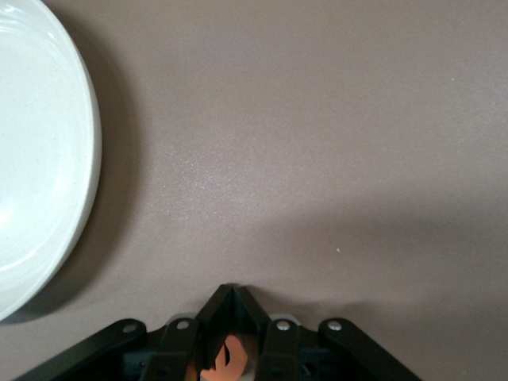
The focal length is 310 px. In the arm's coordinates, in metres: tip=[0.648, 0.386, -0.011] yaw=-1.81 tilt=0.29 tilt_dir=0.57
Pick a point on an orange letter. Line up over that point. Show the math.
Orange letter: pixel (230, 357)
Spot straight below the gripper: (235, 303)
Offset right in the picture ≈ 0.017 m
Offset up in the picture ≈ 0.004 m
Picture right, in the arm's axes = (cos(yaw), sin(yaw)) = (cos(-1.81), sin(-1.81)) = (-0.237, -0.972)
Picture up, in the arm's axes = (-sin(yaw), cos(yaw)) = (0.972, -0.237)
Move = offset right × picture right + offset up × picture up = 0.017 × (-0.237, -0.972) + 0.004 × (0.972, -0.237) = (0.000, -0.017) m
New position = tip + move = (0.648, 0.386) + (0.000, -0.017) = (0.648, 0.369) m
Distance to move = √(0.000² + (-0.017)²) = 0.017 m
Lined up before the move (within 0.02 m)? 0.017 < 0.02, so yes
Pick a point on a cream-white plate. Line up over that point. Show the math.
Cream-white plate: pixel (39, 158)
Spot straight below the gripper: (235, 303)
Offset right in the picture ≈ -0.114 m
Offset up in the picture ≈ 0.081 m
Picture right, in the arm's axes = (cos(yaw), sin(yaw)) = (cos(-1.81), sin(-1.81)) = (-0.237, -0.972)
Picture up, in the arm's axes = (-sin(yaw), cos(yaw)) = (0.972, -0.237)
Move = offset right × picture right + offset up × picture up = -0.114 × (-0.237, -0.972) + 0.081 × (0.972, -0.237) = (0.106, 0.092) m
New position = tip + move = (0.648, 0.386) + (0.106, 0.092) = (0.754, 0.478) m
Distance to move = √(0.106² + 0.092²) = 0.140 m
Lined up before the move (within 0.02 m)? 0.140 ≥ 0.02, so no
